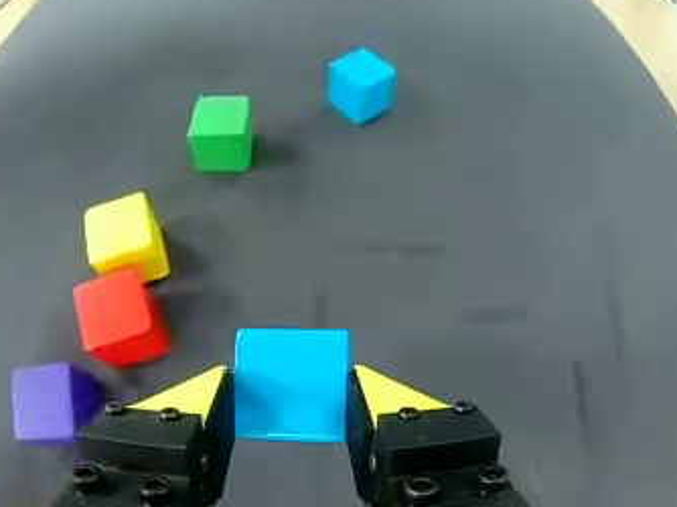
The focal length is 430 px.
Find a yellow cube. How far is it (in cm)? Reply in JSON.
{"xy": [122, 232], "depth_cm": 17.8}
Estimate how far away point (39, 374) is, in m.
0.139
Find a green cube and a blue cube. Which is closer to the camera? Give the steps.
Green cube: pixel (221, 118), depth ≈ 21.9 cm
Blue cube: pixel (288, 372), depth ≈ 10.3 cm
Depths: 10.3 < 21.9
Closer: blue cube
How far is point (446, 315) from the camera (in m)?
0.189
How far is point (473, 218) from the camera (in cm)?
22.0
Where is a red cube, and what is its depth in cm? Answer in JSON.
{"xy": [122, 331], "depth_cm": 15.3}
